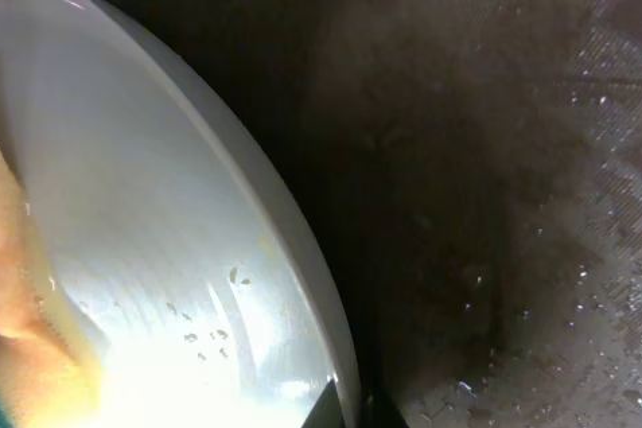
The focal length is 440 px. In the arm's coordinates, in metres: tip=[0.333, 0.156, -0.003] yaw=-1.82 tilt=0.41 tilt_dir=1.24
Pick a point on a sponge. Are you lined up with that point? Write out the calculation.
Sponge: at (16, 401)
Where the gripper would land: (362, 388)
Gap right in the picture ~ -0.110 m
Gap up in the picture ~ -0.030 m
Picture right, in the arm's axes = (cos(yaw), sin(yaw)) = (cos(-1.82), sin(-1.82)) = (-0.247, -0.969)
Picture up, in the arm's axes = (-sin(yaw), cos(yaw)) = (0.969, -0.247)
Move = gap right * picture right + gap up * picture up = -0.110 * (-0.247, -0.969) + (-0.030) * (0.969, -0.247) = (-0.002, 0.114) m
Target = tip + move = (0.333, 0.156) + (-0.002, 0.114) = (0.331, 0.270) m
Distance to move = sqrt((-0.002)**2 + 0.114**2) = 0.114 m
Lined up (within 0.02 m)? 0.114 >= 0.02, so no
